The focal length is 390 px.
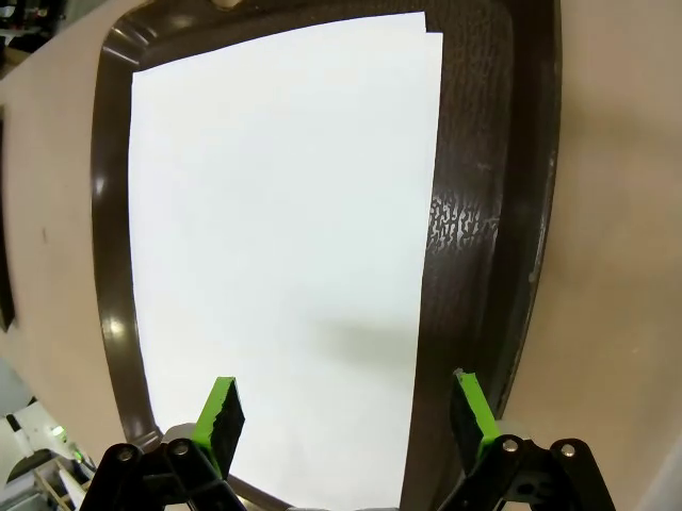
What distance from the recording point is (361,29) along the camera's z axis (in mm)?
156

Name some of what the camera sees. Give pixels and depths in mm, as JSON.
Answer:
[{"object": "paper", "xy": [278, 245], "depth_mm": 201}]

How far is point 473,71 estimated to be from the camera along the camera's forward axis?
0.139 meters

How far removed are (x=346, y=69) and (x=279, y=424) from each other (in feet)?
0.686

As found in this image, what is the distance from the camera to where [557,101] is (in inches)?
4.52

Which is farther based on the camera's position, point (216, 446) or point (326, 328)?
point (326, 328)

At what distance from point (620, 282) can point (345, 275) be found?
12.7 cm

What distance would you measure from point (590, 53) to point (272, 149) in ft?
0.520

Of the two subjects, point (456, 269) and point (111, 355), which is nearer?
point (456, 269)

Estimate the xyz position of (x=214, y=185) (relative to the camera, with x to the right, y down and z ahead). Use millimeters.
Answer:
(-75, -47, 213)

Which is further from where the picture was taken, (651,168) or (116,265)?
(116,265)

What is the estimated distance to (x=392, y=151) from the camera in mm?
163

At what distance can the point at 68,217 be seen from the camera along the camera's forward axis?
0.321 m

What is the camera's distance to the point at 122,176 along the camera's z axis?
0.247 m

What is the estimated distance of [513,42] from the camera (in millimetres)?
126

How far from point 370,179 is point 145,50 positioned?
196mm

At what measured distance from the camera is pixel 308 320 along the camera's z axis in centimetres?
20.3

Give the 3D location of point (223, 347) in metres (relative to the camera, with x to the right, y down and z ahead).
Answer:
(-0.078, 0.052, 0.238)
